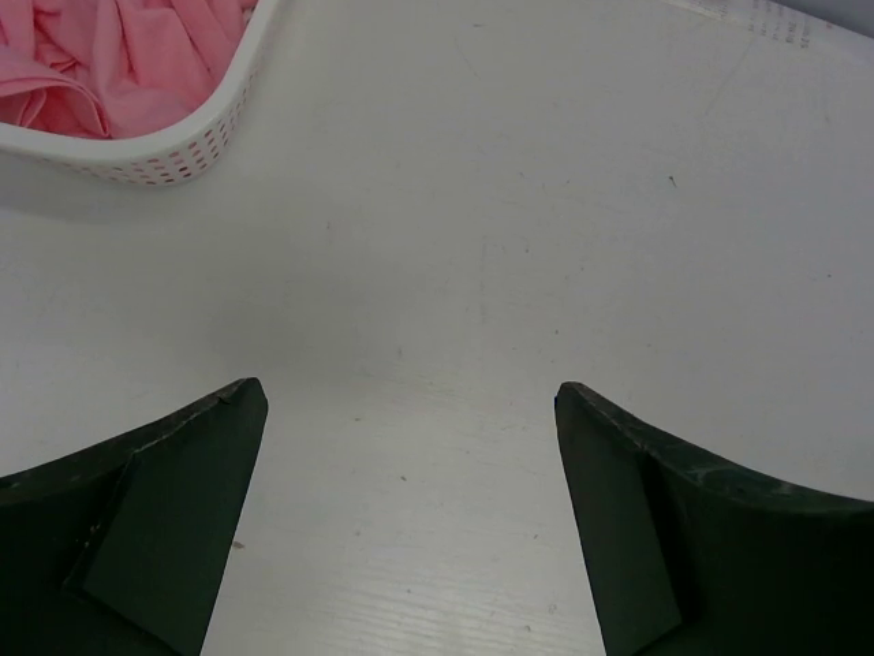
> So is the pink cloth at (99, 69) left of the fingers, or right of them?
left
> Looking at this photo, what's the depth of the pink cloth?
31.1 centimetres
